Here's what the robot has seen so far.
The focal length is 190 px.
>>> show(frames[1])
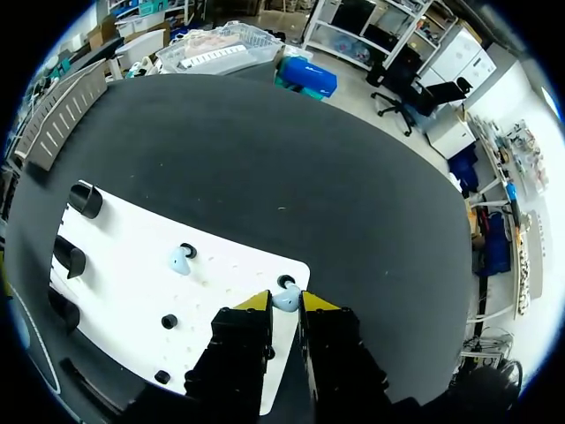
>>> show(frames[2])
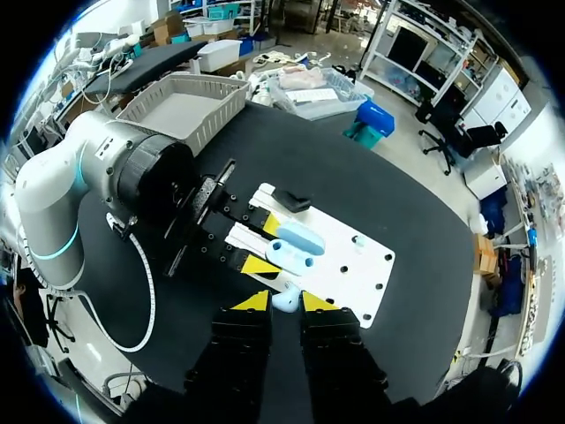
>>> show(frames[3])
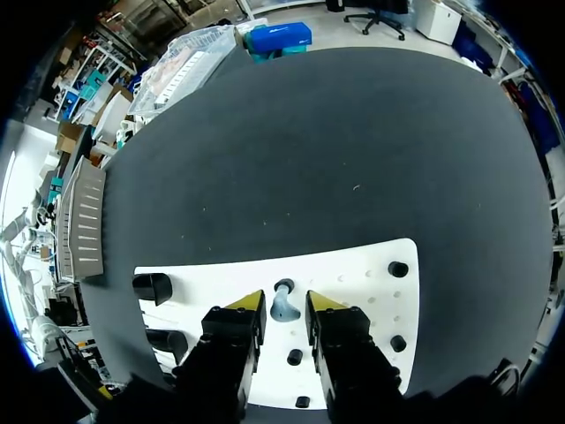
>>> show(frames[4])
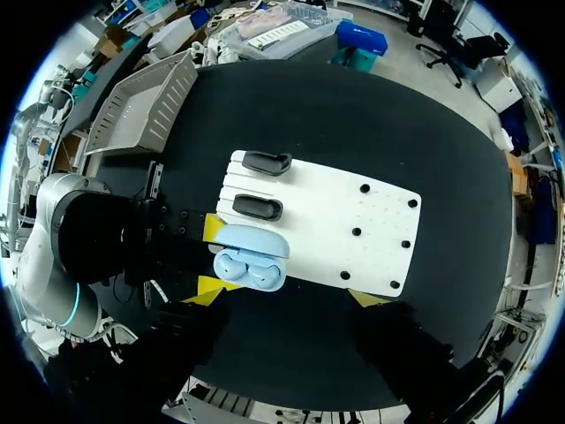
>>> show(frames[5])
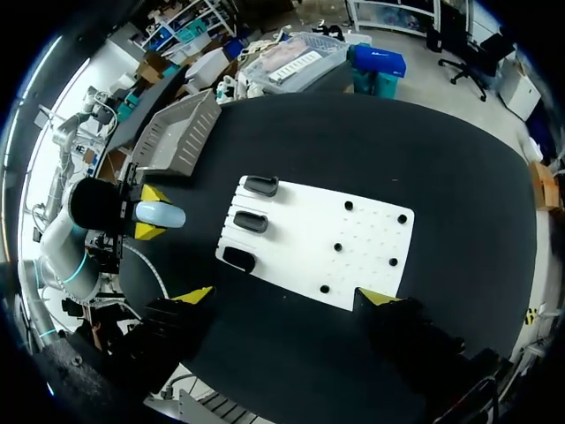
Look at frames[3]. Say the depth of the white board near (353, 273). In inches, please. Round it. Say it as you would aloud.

five inches

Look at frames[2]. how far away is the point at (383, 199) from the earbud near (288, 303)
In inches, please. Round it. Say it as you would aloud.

fifteen inches

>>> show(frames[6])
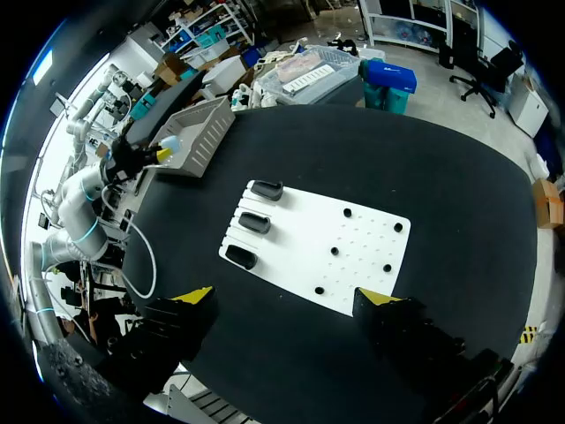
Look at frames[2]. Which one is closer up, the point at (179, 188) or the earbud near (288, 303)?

the earbud near (288, 303)

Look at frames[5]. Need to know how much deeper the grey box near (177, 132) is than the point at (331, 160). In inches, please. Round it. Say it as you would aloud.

eight inches

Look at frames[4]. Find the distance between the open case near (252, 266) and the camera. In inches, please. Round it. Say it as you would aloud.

five inches

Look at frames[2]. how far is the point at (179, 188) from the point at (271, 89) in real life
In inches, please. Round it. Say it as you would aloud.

twenty-six inches

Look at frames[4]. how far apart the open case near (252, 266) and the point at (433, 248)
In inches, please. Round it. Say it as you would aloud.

eleven inches

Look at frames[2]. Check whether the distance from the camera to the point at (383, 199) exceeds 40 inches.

no

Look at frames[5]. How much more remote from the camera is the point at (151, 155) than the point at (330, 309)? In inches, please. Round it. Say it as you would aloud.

eleven inches

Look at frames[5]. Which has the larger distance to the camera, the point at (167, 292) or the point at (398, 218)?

the point at (167, 292)

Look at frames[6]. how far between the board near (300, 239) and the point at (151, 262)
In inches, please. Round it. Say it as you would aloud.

eighteen inches

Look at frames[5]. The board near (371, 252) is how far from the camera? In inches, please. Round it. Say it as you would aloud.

nine inches

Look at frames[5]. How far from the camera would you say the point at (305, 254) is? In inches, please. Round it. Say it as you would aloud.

ten inches

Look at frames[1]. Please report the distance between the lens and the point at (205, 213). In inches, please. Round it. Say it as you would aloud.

six inches

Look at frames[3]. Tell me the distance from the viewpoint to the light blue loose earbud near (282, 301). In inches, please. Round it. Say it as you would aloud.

four inches

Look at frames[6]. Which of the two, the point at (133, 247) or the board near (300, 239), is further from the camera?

the point at (133, 247)

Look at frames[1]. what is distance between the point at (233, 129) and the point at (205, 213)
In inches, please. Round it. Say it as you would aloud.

four inches

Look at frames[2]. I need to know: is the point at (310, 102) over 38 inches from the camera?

no

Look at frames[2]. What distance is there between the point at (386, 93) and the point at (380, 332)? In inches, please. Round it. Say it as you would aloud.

one hundred twenty-four inches

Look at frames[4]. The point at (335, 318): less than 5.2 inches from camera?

no

